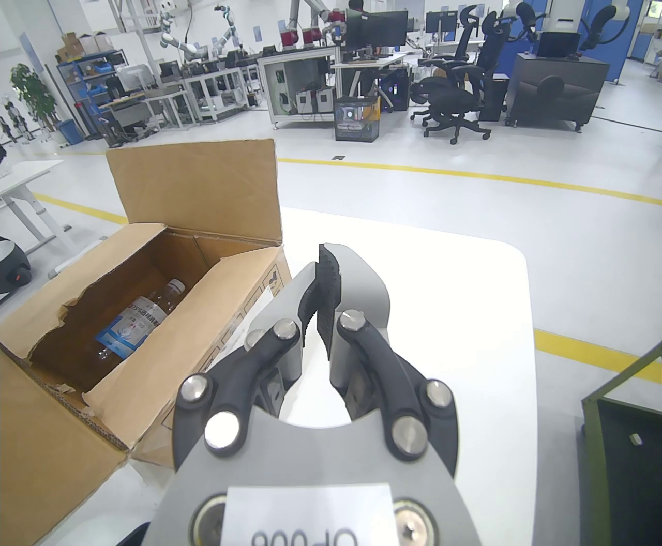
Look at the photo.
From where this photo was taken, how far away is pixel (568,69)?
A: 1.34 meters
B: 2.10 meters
B: 2.10 meters
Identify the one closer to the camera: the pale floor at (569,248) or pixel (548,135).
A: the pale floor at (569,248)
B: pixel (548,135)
A: the pale floor at (569,248)
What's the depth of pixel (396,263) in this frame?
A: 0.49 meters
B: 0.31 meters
A: 0.49 meters
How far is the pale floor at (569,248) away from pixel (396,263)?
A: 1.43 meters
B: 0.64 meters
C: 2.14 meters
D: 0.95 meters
A: 1.43 meters
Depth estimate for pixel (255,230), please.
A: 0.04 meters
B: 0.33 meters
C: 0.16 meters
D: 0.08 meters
B: 0.33 meters
